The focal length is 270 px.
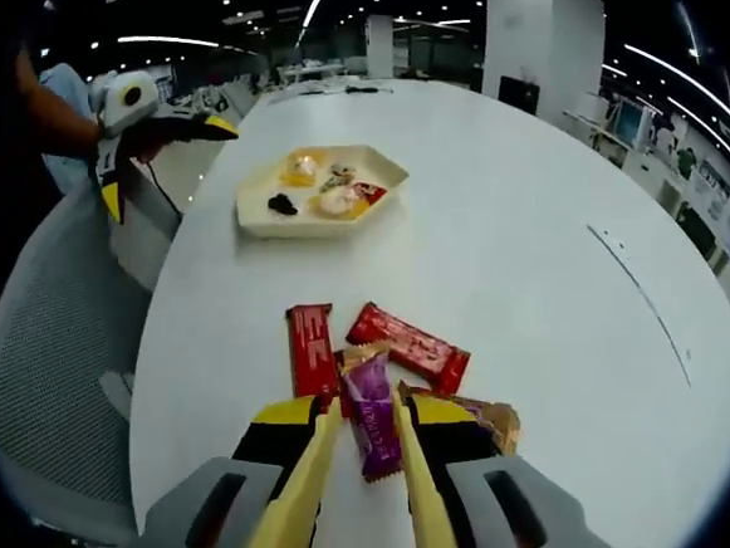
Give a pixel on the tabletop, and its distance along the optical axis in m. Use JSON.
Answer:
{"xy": [533, 226], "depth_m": 0.283}

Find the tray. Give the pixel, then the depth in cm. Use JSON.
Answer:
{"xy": [263, 214], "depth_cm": 29.9}

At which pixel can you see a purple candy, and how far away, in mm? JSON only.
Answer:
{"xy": [370, 421], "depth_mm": 134}

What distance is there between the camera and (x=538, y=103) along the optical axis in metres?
1.788

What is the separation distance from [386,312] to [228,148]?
0.576 metres

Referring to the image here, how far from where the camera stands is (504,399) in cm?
15.2

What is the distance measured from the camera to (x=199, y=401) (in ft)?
0.508

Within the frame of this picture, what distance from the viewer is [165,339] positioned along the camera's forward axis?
0.626ft

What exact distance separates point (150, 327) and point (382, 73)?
6.115 metres

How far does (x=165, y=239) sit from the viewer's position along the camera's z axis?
29.9 centimetres

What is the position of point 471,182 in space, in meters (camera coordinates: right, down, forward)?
(0.157, -0.135, 0.354)

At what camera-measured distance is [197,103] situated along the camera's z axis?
387.4cm

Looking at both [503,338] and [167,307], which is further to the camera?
[167,307]

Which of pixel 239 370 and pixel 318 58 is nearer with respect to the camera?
pixel 239 370

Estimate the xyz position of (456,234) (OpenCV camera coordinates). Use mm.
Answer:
(98, -43, 272)

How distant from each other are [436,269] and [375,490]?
187 mm

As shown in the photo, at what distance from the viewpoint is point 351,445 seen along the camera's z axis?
0.139 m

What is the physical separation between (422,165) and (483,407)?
35.9 cm

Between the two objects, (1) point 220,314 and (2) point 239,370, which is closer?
(2) point 239,370

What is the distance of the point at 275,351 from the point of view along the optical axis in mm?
186
